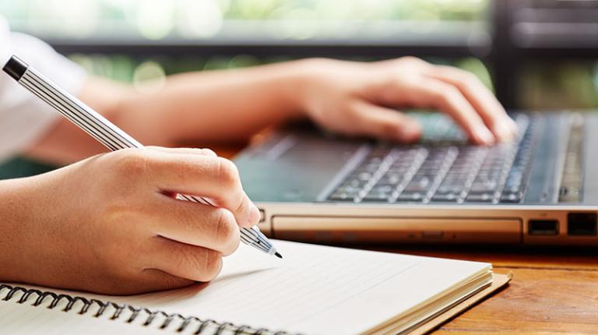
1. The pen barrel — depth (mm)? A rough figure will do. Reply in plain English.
Estimated at 586 millimetres.
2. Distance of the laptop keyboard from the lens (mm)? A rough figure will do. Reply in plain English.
Maybe 719 millimetres.
